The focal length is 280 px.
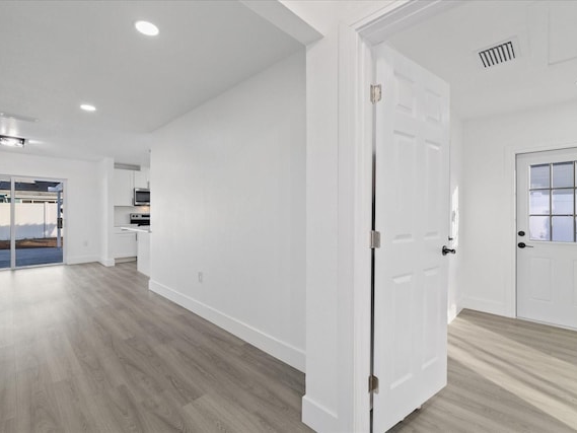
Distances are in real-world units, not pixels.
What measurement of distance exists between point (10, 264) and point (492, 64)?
29.5 feet

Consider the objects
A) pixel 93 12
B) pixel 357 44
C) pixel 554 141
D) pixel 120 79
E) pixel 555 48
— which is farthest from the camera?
pixel 554 141

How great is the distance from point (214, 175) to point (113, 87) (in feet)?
4.53

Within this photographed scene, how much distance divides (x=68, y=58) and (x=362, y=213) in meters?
2.82

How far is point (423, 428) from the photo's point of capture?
170 cm

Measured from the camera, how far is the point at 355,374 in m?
1.48

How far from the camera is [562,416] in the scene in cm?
182

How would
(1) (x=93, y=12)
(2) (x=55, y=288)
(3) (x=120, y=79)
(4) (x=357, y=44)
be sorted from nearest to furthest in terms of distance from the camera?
(4) (x=357, y=44) < (1) (x=93, y=12) < (3) (x=120, y=79) < (2) (x=55, y=288)

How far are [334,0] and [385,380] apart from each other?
214cm

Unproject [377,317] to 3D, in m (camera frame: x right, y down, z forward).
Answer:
(0.48, 0.55, 1.56)

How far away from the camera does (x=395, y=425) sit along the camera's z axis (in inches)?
68.0

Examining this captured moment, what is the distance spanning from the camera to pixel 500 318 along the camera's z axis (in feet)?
11.6

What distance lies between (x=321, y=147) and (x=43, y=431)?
7.62ft

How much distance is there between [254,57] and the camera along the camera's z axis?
2.40m

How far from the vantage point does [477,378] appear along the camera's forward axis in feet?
7.28

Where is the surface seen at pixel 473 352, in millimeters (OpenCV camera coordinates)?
(1695, 1251, 2651)

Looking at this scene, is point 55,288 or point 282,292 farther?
point 55,288

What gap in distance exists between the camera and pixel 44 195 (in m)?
7.09

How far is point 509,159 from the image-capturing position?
362 cm

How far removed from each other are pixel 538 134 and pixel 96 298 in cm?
620

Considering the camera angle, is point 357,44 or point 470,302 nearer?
point 357,44

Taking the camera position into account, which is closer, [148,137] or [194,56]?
[194,56]

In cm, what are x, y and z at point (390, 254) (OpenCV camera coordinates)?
(57, 21, 160)
